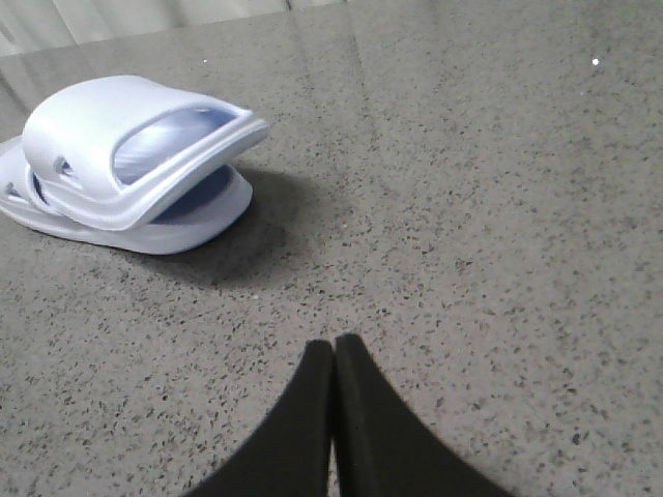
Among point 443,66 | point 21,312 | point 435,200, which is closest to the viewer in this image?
point 435,200

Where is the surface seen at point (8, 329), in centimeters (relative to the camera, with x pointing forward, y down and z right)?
(29.9, 5.4, -19.1)

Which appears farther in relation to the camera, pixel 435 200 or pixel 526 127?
pixel 526 127

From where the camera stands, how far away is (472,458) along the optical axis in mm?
176

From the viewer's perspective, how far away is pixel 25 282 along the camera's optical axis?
33.1cm

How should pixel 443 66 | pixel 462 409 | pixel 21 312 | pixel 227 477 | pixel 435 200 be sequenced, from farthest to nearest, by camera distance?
1. pixel 443 66
2. pixel 21 312
3. pixel 435 200
4. pixel 462 409
5. pixel 227 477

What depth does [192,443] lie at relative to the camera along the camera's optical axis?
210mm

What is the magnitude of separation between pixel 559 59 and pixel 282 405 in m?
0.361

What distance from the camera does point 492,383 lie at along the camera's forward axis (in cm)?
19.5

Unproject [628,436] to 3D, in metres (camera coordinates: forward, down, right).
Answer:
(0.168, 0.065, 0.096)

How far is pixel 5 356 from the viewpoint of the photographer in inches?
11.06

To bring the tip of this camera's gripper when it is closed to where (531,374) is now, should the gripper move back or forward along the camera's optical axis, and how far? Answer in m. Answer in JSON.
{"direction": "forward", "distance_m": 0.076}

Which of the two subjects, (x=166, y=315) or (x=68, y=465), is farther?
(x=166, y=315)

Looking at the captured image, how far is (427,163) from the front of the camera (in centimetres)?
31.3

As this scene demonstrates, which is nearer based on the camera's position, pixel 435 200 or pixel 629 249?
pixel 629 249

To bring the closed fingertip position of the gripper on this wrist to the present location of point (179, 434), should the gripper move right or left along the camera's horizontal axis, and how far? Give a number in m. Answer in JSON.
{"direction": "left", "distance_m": 0.066}

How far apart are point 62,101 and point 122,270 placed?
0.102 meters

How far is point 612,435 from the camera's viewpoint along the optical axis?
0.558 ft

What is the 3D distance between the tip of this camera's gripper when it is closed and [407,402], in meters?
0.091

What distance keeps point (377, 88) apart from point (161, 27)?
1.457ft

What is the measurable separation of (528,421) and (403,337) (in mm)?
60

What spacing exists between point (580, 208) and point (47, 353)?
286 millimetres

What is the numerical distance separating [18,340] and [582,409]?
287 mm

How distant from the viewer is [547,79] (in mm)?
348

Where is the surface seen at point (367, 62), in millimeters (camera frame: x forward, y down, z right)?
(449, -155, 28)

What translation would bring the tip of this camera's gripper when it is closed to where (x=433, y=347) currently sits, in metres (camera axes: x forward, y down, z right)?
(0.096, 0.014, 0.040)

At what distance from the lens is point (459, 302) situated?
0.227 meters
